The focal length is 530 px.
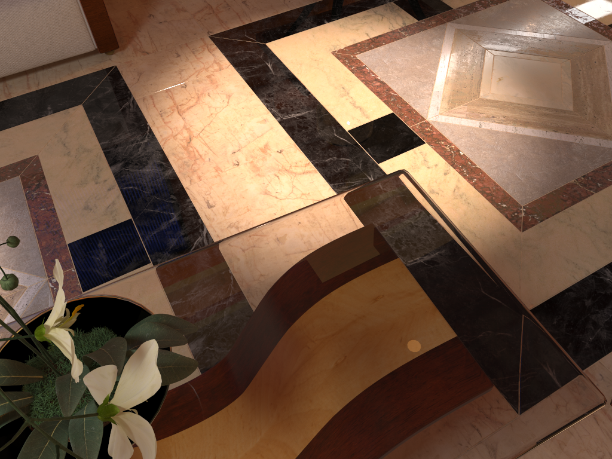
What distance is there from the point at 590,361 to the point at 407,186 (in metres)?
0.80

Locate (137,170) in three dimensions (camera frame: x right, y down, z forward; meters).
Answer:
(-0.69, -0.16, 2.18)

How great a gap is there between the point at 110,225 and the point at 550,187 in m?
1.68

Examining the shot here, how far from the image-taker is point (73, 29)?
2.53m

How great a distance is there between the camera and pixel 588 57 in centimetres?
258

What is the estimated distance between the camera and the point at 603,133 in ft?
7.31

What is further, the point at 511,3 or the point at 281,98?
the point at 511,3

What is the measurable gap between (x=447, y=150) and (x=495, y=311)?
3.77 ft

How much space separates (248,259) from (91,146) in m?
1.34

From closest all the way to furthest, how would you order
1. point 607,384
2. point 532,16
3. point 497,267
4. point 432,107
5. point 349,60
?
point 607,384
point 497,267
point 432,107
point 349,60
point 532,16

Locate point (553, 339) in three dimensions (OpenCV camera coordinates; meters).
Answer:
(0.52, 0.27, 1.11)

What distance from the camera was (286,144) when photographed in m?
2.25

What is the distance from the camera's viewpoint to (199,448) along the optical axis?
990 millimetres

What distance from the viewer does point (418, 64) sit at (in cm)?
259

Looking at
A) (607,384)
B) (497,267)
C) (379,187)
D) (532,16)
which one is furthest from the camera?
(532,16)

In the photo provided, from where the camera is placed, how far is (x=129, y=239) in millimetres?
1945

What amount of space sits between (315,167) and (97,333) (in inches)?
52.0

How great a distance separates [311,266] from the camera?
4.09 ft

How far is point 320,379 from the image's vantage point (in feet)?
3.50

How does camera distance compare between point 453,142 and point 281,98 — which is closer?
point 453,142

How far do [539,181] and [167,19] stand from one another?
2126 mm

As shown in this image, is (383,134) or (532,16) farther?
(532,16)

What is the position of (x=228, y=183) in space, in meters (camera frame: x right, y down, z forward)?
(-0.31, -0.10, 2.11)
